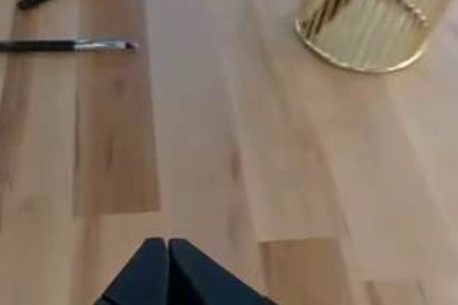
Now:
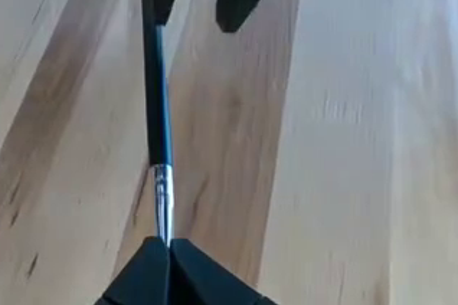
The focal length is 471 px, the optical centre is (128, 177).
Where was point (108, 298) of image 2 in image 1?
on the gripper
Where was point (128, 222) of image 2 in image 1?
[74, 166]
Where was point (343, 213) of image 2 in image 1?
[201, 119]
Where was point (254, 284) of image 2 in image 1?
[155, 173]
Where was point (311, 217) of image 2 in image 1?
[182, 128]
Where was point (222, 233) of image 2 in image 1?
[130, 154]
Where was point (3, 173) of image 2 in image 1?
out of view
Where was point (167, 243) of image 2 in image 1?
on the gripper
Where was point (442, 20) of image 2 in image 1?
out of view
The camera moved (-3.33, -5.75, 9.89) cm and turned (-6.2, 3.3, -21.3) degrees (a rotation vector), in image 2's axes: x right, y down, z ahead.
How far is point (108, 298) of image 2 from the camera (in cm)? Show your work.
Match in image 1: it moves with the camera, so can't triangulate
Depth ~ 7.5 cm
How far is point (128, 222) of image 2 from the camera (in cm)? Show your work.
Match in image 1: (74, 166)
Lens distortion: small
Without the rotation = (74, 166) rotated by (6.2, -3.3, 21.3) degrees = (64, 91)
Parallax in y = 91 - 222 = -131 px
Pixels from centre = 91 - 177 = -86 px
Depth = (focal length * move down - pixels from centre * move ahead) / parallax = (471 * (-5.75) - (-86) * 9.89) / (-131) = (-2708.25 - (-850.54)) / (-131) = -1857.71 / (-131) = 14.2 cm
